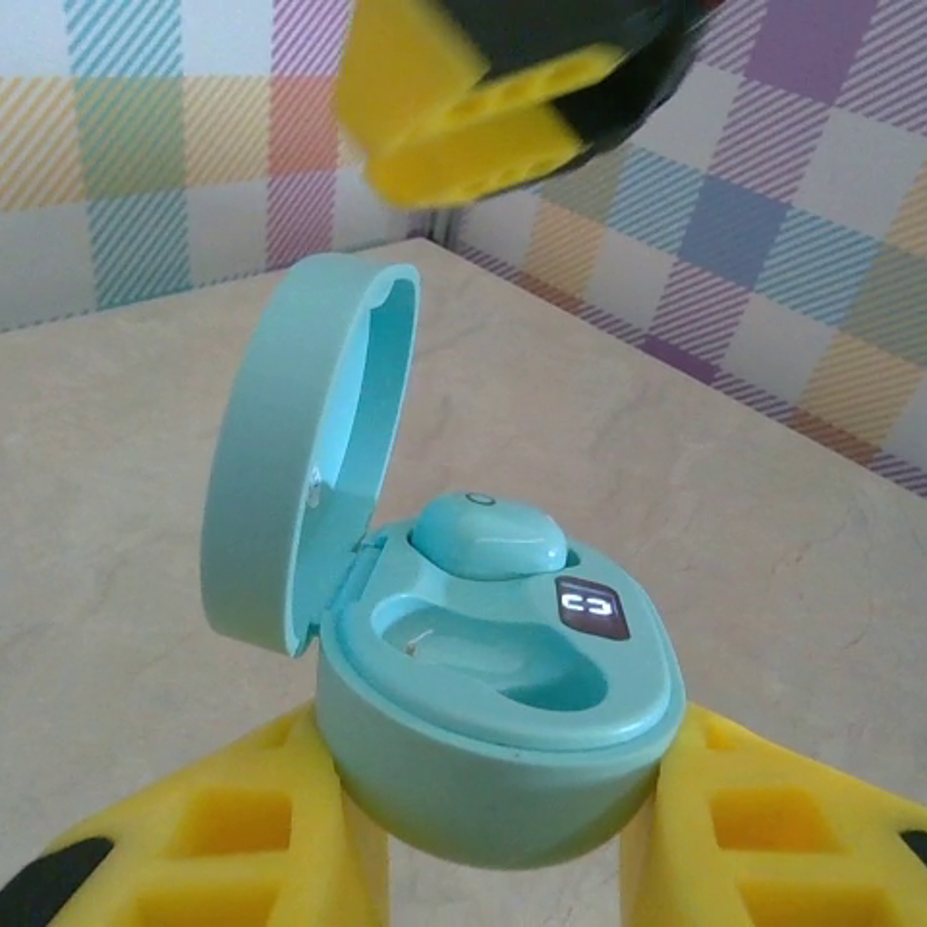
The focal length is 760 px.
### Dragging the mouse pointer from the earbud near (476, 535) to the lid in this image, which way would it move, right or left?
left

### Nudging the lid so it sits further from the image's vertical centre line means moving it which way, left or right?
left

